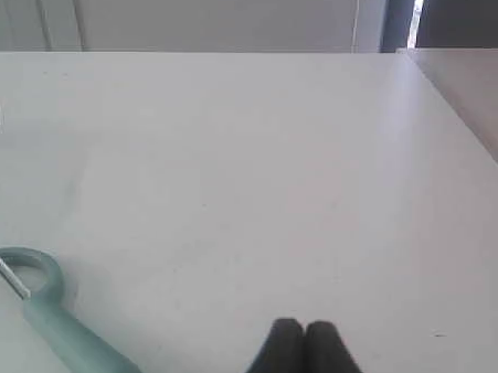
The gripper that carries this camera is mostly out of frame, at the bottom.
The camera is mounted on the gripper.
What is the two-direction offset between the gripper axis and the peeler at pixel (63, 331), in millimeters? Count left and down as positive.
(137, 98)

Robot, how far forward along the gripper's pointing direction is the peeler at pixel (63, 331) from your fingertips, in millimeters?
170

